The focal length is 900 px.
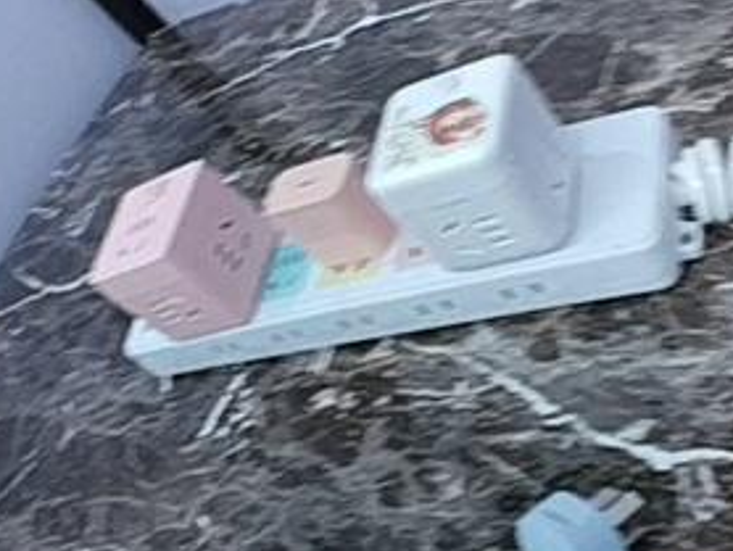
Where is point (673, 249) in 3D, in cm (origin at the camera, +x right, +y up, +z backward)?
(11.5, 1.2, -32.9)

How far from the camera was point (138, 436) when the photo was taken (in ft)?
1.599

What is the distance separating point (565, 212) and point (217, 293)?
16.9 cm

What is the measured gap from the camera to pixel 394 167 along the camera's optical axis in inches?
12.84

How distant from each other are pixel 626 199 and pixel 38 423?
412 millimetres

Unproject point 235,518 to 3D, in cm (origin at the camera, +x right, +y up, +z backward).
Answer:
(-6.1, -11.0, -40.2)

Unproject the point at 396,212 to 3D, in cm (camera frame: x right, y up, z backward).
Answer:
(1.1, 2.3, -33.5)

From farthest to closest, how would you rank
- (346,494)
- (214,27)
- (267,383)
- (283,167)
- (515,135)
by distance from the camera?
(214,27), (283,167), (267,383), (346,494), (515,135)

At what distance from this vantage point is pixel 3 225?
846mm

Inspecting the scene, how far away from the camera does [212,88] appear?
0.713m

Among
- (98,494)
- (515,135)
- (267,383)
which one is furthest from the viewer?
(98,494)

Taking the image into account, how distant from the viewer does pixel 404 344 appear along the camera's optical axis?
40.5 cm

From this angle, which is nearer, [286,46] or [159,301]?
[159,301]

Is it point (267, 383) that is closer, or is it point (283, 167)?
point (267, 383)

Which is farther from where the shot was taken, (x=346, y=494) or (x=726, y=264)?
(x=346, y=494)

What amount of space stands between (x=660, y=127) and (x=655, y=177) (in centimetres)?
2.9

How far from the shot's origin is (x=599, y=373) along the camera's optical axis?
1.091 ft

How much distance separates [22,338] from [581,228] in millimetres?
475

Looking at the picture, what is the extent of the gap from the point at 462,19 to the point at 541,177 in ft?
0.851

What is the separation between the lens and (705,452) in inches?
11.30

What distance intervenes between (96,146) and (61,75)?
0.477ft

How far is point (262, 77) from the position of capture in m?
0.671

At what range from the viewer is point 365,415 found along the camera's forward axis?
15.43 inches
